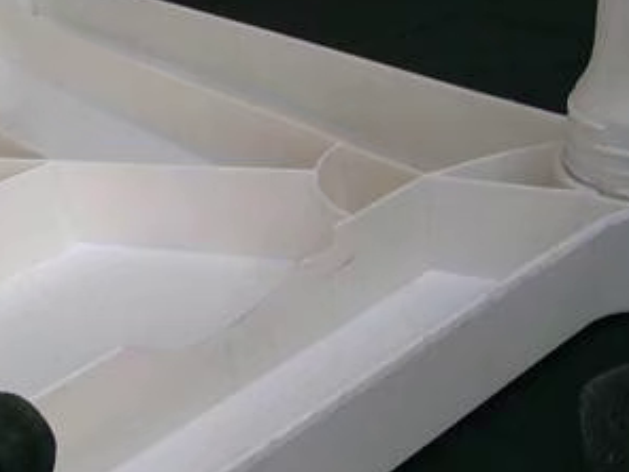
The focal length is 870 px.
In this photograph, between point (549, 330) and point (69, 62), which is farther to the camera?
point (69, 62)

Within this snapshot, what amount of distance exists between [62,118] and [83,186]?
128 mm

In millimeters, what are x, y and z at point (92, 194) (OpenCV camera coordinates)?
(-81, -15, 312)

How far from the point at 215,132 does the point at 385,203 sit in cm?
12.8

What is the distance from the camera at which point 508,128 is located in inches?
11.39

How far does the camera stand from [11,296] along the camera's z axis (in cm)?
29.9

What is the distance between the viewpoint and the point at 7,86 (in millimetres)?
477

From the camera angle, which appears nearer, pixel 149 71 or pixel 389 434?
pixel 389 434

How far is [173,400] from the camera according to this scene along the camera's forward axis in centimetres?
21.9

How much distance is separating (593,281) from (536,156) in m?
0.050

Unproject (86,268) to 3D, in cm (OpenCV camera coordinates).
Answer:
(-8.2, 1.2, 30.7)

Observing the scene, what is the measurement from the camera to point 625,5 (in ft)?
0.735

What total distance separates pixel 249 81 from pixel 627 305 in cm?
21.1

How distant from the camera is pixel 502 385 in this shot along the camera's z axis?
0.229 m

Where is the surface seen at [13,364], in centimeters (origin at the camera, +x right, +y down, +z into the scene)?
(-9.7, 4.1, 27.2)

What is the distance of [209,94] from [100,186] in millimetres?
75

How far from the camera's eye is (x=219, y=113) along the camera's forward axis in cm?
36.1

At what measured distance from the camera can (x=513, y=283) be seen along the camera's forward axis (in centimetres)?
21.8

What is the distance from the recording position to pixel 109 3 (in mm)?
488

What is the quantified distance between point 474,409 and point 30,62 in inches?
14.29

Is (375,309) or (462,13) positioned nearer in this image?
(375,309)
